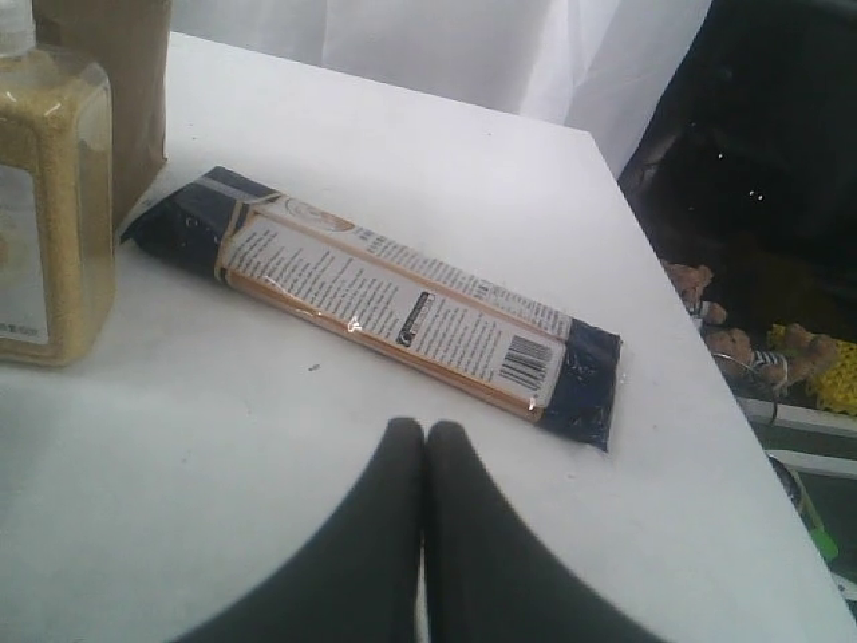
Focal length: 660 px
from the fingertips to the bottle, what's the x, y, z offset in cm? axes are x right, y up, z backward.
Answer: (-15.5, 4.0, -16.0)
